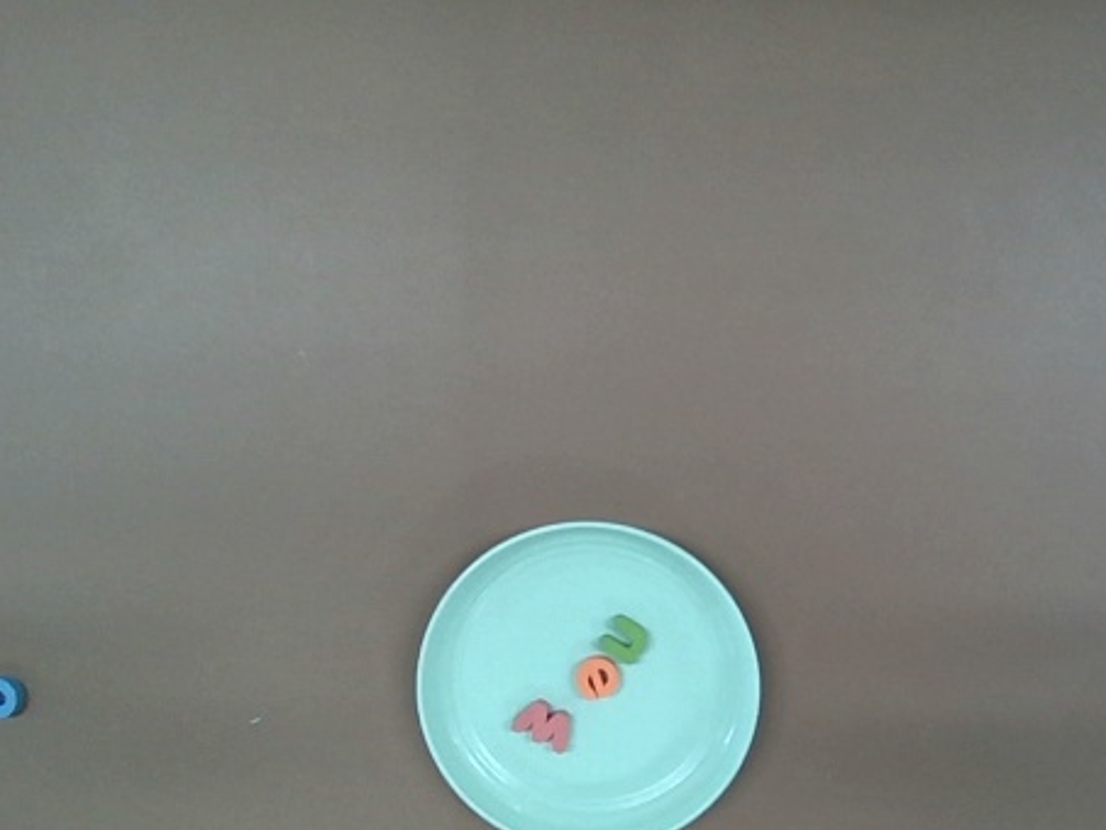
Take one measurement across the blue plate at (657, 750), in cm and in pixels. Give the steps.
Real span: about 19.8 cm
Opposite edges: (418, 688), (758, 688)
Apparent span = 758 - 418 = 340 px
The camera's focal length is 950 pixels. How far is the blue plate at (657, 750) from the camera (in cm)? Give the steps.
Depth = focal length * real span / apparent span = 950 * 19.8 / 340 = 55.3 cm
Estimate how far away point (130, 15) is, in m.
0.521
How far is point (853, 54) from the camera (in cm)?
52.3
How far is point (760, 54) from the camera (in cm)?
52.3
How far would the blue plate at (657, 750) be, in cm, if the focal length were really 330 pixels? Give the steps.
Depth = focal length * real span / apparent span = 330 * 19.8 / 340 = 19.2 cm
